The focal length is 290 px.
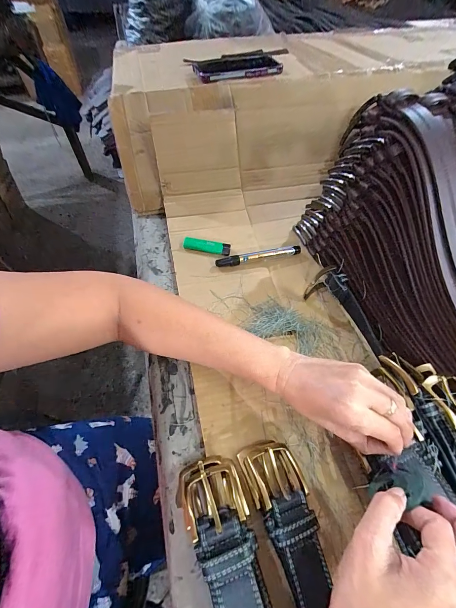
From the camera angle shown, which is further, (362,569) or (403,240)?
(403,240)

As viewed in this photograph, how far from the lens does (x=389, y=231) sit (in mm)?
378

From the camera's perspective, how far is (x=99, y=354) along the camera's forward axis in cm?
122.6

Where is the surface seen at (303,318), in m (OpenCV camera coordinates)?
(0.108, 0.021, 0.412)

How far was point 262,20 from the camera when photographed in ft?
3.085

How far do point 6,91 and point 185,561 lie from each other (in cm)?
270.2

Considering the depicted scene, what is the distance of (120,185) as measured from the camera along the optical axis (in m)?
2.065

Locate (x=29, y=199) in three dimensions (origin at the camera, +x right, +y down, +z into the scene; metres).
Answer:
(-1.321, -0.692, 1.913)

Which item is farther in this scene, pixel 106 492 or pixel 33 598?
pixel 106 492

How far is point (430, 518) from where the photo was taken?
21.8 cm

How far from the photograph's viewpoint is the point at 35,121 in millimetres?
2170

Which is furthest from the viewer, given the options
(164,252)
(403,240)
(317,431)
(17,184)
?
(17,184)

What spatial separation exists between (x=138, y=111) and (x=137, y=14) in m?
0.765

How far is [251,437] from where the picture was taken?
320 millimetres

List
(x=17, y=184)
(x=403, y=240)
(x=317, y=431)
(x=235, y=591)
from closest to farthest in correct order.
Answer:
(x=235, y=591), (x=317, y=431), (x=403, y=240), (x=17, y=184)

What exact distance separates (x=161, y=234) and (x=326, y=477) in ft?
1.429

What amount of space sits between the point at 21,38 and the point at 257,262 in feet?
6.987

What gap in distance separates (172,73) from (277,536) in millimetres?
839

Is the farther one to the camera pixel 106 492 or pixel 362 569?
pixel 106 492

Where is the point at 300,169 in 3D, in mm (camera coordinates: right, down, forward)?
(143, -267, 570)

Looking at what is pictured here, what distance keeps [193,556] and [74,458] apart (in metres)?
0.196

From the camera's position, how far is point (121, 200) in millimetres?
1915

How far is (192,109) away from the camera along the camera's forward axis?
1.663ft
